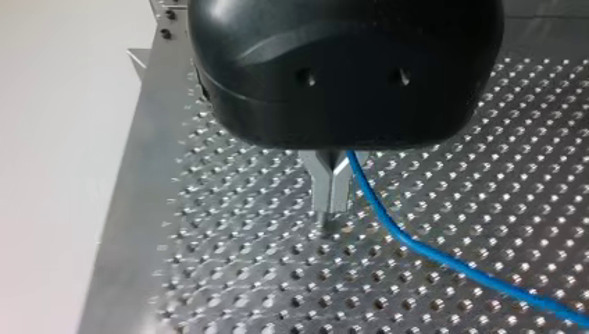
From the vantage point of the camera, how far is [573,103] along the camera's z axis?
40.1 centimetres

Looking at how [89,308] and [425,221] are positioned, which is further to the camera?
[425,221]

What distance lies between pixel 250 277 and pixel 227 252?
1.08 inches

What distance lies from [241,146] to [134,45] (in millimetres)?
205

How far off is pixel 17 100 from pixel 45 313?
230 millimetres

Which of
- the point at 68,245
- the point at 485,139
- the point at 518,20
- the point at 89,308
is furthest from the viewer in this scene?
the point at 518,20

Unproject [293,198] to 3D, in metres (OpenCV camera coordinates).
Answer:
(-0.005, 0.015, 0.348)

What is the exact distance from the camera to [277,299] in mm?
306

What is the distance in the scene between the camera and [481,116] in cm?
39.2

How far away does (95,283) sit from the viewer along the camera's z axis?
1.022 ft

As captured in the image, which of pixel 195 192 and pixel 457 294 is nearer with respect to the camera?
pixel 457 294

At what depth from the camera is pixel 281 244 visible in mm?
327

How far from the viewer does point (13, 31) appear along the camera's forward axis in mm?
477

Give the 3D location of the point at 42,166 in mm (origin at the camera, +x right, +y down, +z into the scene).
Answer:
(-227, -12, 374)

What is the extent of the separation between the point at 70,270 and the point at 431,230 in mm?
281

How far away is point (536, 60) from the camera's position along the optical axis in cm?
43.0

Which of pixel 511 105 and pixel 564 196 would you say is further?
pixel 511 105

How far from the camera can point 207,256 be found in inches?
12.68

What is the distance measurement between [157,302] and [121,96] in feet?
0.74

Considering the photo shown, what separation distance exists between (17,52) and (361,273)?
1.428 feet

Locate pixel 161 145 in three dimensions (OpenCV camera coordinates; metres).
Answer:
(-0.121, -0.031, 0.373)

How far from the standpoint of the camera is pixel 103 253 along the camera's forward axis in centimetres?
32.3

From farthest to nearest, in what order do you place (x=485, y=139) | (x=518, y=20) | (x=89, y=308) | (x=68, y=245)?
(x=518, y=20) → (x=485, y=139) → (x=68, y=245) → (x=89, y=308)
